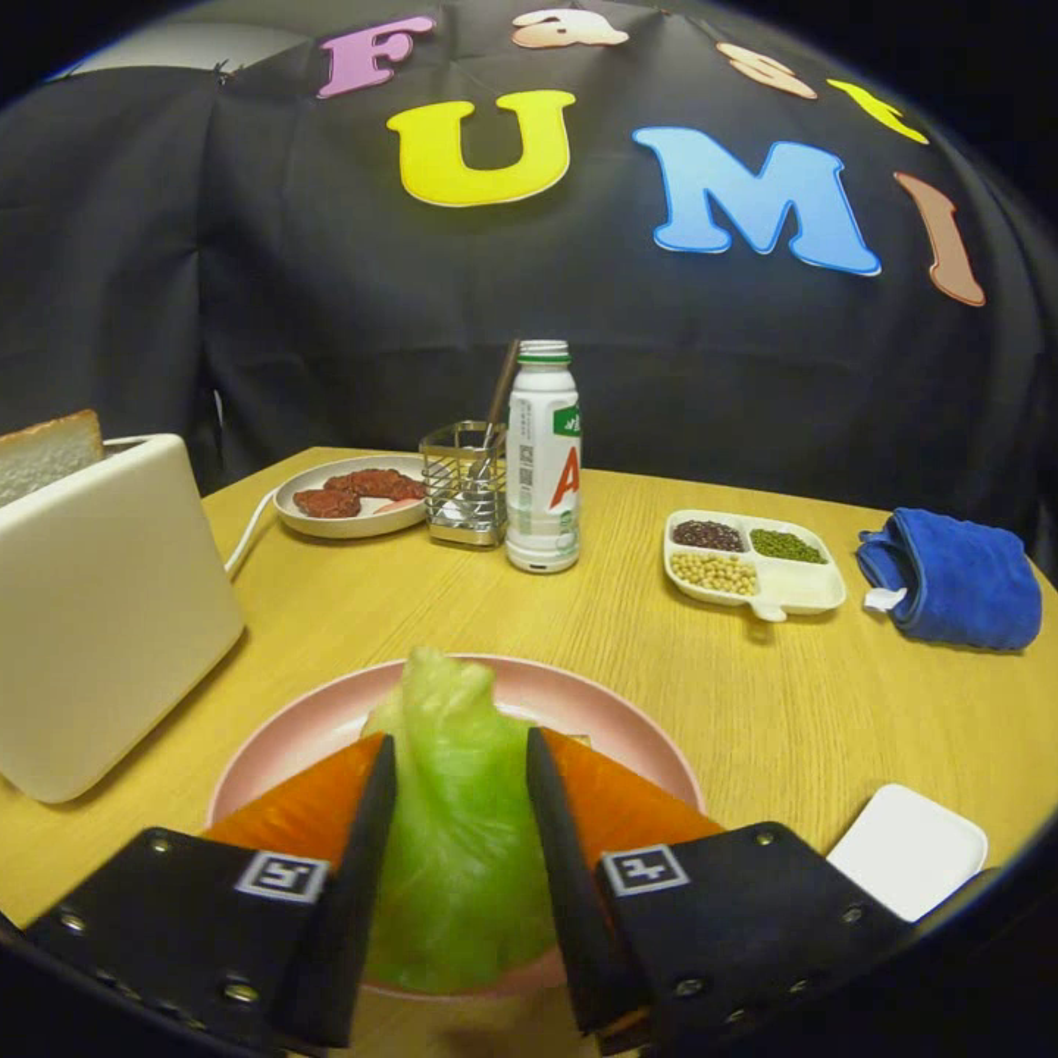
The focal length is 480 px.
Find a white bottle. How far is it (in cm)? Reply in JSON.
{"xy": [544, 401], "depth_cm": 32.6}
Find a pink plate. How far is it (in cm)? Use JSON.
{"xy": [544, 695], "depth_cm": 23.9}
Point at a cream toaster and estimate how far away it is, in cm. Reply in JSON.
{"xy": [55, 612], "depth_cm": 17.1}
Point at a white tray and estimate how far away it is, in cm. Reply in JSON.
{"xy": [798, 585], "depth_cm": 31.3}
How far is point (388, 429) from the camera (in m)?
0.783
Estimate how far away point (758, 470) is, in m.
0.609
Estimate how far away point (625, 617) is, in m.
0.330
